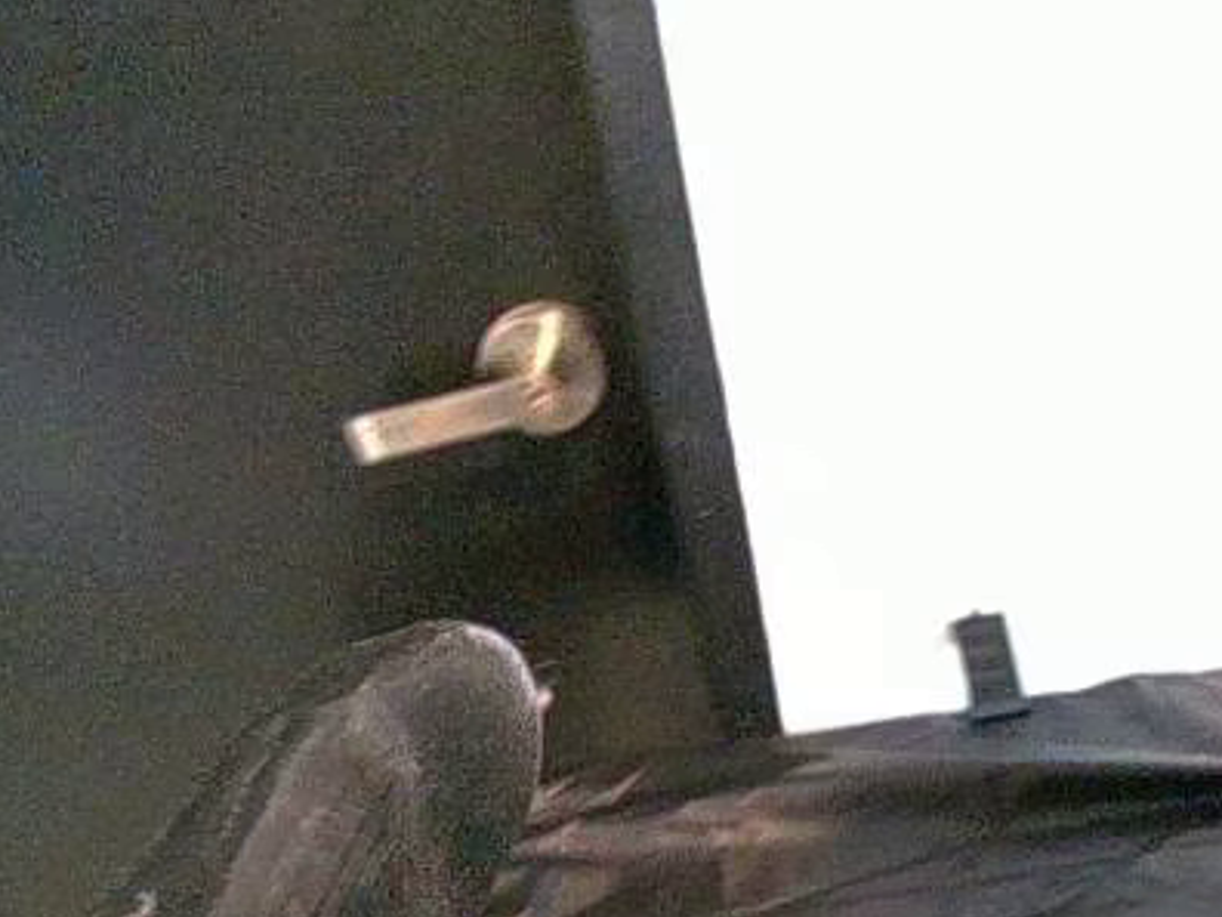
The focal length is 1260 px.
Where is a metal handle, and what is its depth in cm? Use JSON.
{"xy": [479, 409], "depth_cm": 62.2}
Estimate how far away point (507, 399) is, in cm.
62.0
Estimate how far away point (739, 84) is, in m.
0.528
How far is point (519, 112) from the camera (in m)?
0.575
